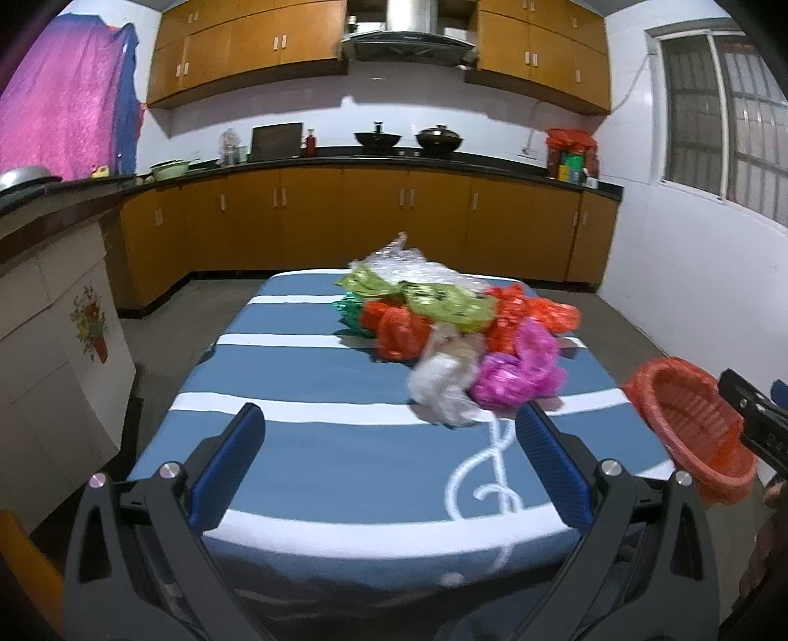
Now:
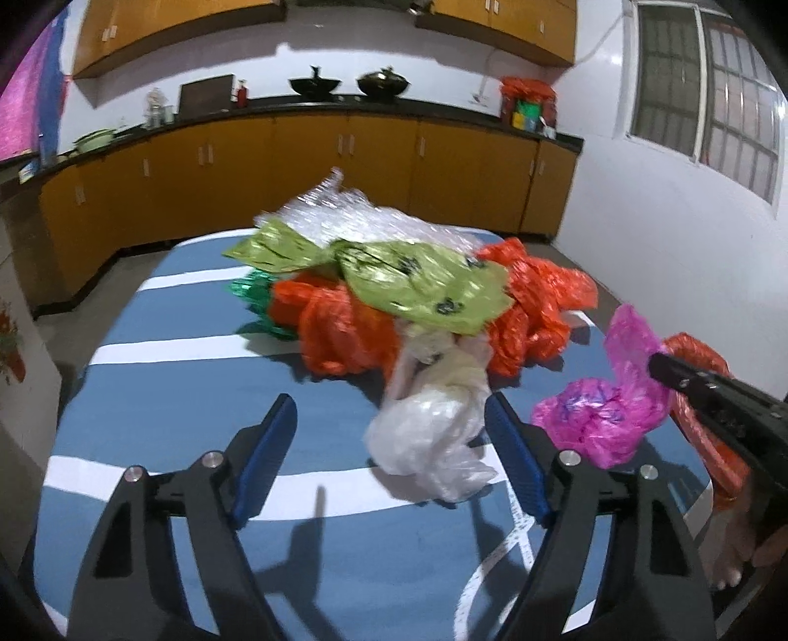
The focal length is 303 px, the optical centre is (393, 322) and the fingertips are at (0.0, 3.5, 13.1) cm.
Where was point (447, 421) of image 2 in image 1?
[447, 369]
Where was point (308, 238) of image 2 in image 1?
[384, 279]
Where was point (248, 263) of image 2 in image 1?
[348, 290]
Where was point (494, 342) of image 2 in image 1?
[491, 344]
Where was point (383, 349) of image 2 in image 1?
[424, 340]
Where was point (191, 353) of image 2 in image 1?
[299, 343]
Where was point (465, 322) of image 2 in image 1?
[465, 323]
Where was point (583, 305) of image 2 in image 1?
[567, 329]
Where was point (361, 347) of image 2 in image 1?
[413, 341]
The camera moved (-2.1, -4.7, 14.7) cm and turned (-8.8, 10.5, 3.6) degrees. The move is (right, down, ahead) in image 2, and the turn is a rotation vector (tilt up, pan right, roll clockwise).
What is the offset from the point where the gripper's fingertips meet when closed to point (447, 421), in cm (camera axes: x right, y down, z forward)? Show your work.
Same point in image 1: (447, 369)
Lens distortion: small
Without the rotation = (447, 369) rotated by (8.8, -10.5, -3.6) degrees = (392, 320)
Shift in y = 320 - 421 = -101 px
Pixels from centre = 320 - 322 = -2 px
Depth = (focal length * move down - pixels from centre * move ahead) / shift = (303 * (-4.7) - (-2) * 14.7) / (-101) = (-1424.1 - (-29.4)) / (-101) = -1394.7 / (-101) = 13.8 cm
Right of the camera: about 2.6 cm
Down from the camera: about 4.7 cm
Offset = (right, down, depth) - fingertips = (2.6, 4.7, 13.8) - (0.0, 3.5, 13.1) = (2.6, 1.2, 0.7) cm
If I closed now, would that point be between the fingertips? maybe
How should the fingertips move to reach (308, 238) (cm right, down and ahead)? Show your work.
Same point in image 1: (384, 279)
Lens distortion: too large to triangulate
Depth by eye: about 23.0 cm
Right of the camera: about -6.8 cm
Down from the camera: about -6.7 cm
Offset = (right, down, depth) - fingertips = (-6.8, -6.7, 23.0) - (0.0, 3.5, 13.1) = (-6.8, -10.2, 9.9) cm
If I closed now, would that point be between the fingertips? no
